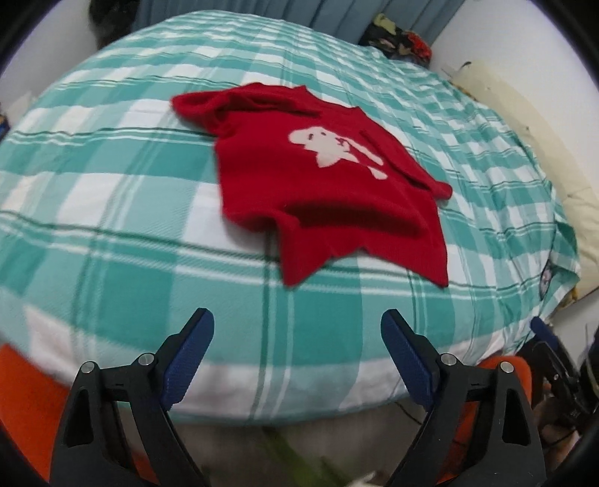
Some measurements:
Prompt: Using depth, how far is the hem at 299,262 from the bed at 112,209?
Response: Just about 0.198 metres.

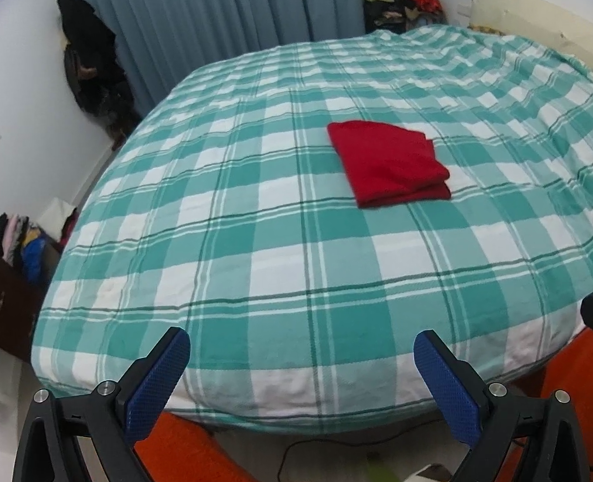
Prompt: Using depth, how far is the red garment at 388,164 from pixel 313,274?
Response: Just about 0.240 metres.

